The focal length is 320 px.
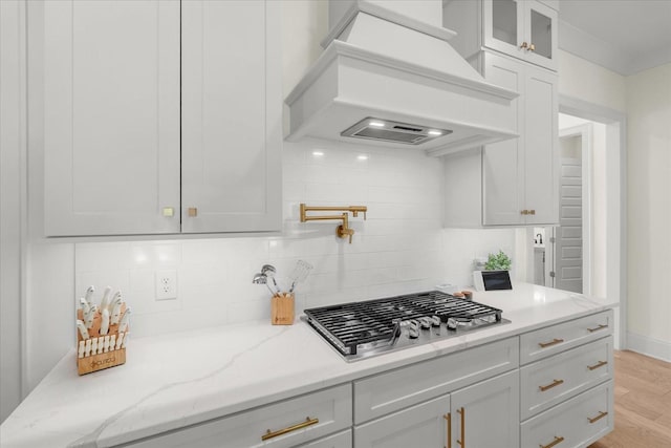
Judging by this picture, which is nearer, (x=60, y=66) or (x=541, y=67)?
(x=60, y=66)

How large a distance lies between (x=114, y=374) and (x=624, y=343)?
4.58 m

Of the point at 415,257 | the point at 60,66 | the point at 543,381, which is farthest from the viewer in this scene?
the point at 415,257

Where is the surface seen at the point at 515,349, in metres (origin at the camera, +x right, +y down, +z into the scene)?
(0.89, 0.62, 1.59)

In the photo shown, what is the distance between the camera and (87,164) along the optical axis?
1072mm

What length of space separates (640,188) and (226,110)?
4147mm

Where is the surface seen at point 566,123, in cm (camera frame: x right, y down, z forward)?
(295, -129, 409)

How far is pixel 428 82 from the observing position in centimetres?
146

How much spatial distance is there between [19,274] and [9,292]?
65 mm

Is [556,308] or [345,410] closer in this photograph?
[345,410]

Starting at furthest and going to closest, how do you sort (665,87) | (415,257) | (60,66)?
(665,87) → (415,257) → (60,66)

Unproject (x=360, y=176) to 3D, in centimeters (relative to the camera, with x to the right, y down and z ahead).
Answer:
(15, -29, 196)

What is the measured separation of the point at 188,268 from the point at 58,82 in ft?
2.84

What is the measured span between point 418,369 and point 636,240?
3.53m

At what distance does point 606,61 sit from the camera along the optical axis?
3.16 metres

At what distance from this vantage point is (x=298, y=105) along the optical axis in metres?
1.66

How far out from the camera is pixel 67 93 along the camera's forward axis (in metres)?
1.04

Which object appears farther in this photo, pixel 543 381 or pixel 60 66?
pixel 543 381

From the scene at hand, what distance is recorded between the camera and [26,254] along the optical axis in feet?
3.80

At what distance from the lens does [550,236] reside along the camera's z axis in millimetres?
4172

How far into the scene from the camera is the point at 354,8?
1.50m

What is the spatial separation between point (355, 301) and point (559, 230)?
3.54 m

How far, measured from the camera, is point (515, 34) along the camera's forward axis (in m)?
2.09
